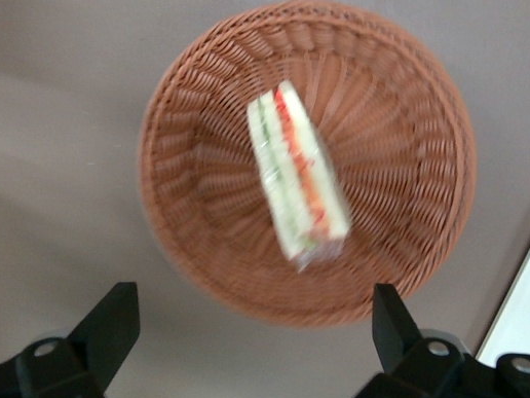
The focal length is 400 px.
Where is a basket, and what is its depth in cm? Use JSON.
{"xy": [384, 105], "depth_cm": 36.6}
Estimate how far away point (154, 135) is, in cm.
34.6
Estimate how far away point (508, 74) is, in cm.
36.6
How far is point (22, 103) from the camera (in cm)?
40.3
